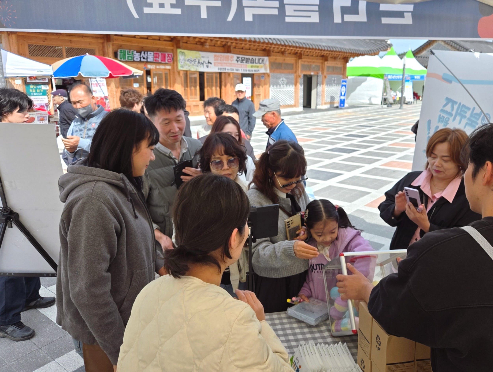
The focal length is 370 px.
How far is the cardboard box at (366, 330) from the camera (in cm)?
142.3
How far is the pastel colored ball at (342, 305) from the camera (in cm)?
169.6
